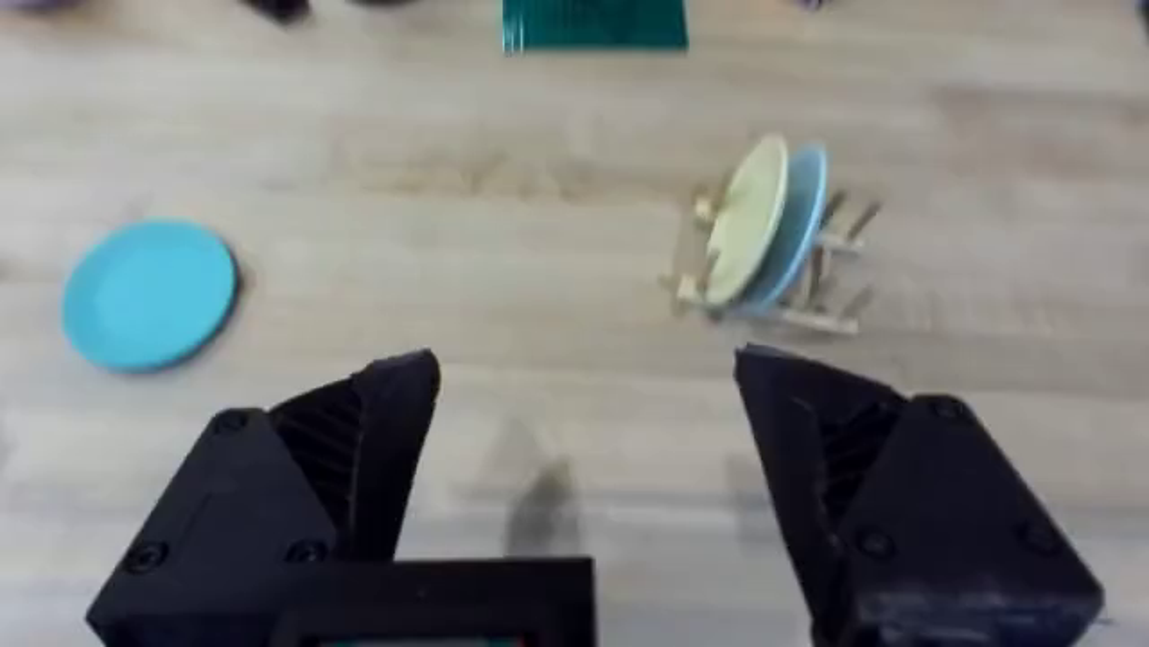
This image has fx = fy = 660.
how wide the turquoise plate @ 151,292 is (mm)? 120
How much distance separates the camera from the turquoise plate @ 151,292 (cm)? 46.0
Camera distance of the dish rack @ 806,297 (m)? 0.483
